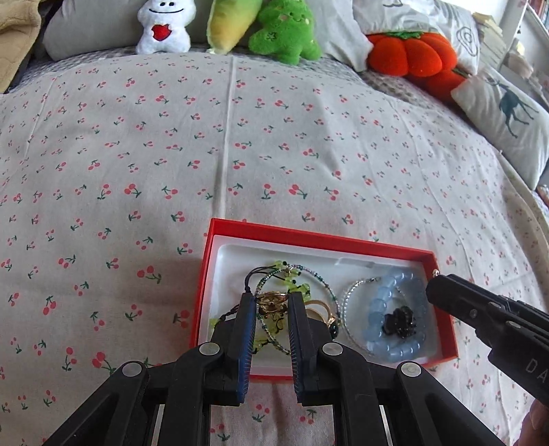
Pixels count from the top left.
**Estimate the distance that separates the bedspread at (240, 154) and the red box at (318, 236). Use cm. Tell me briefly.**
That's roughly 14.7 cm.

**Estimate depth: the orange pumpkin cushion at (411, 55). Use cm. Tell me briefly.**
Around 51.8 cm.

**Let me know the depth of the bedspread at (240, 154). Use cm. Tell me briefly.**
I'd say 26.4 cm.

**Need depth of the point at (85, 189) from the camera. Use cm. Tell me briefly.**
Looks like 19.4 cm.

